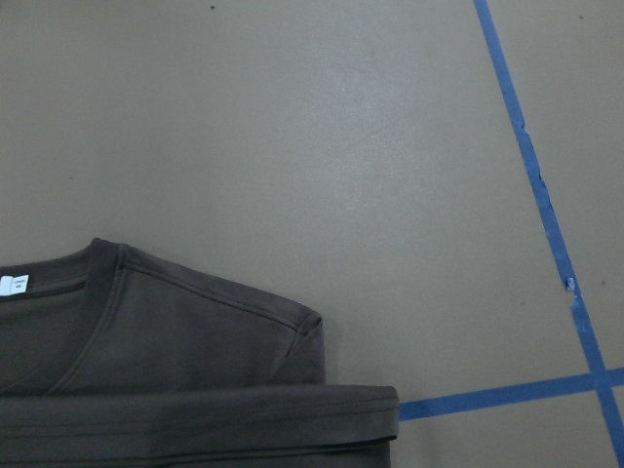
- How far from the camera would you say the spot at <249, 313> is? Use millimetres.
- roughly 289 mm
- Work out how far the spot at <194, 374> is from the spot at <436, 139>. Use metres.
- roughly 0.230 m
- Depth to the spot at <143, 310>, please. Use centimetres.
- roughly 29.2 cm
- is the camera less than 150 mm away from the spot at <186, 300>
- no
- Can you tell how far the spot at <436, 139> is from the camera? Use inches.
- roughly 12.9 in
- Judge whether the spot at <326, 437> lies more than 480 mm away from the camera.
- no
